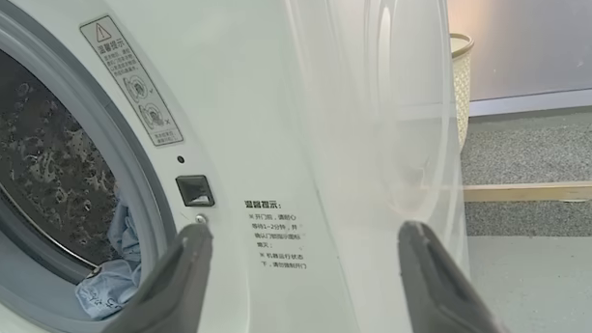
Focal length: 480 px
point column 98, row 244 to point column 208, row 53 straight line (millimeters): 421
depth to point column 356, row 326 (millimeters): 298
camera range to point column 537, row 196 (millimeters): 915
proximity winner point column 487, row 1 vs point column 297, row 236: point column 297, row 236
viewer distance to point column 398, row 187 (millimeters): 372
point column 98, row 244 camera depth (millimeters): 582
